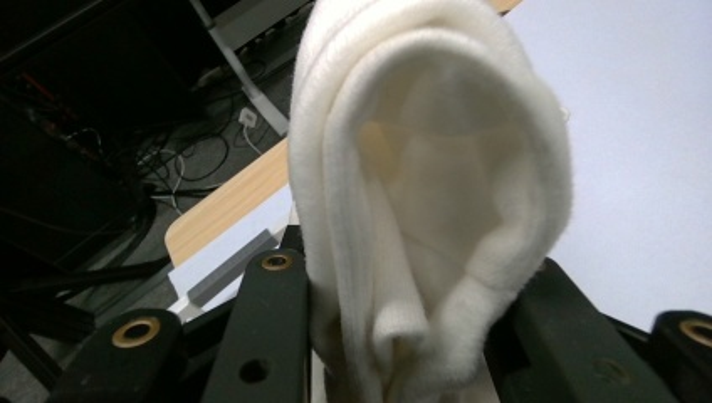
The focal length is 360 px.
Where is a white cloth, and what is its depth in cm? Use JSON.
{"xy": [424, 256], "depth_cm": 7.9}
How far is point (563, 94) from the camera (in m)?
0.369
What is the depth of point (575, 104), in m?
0.358
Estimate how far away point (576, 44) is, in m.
0.403
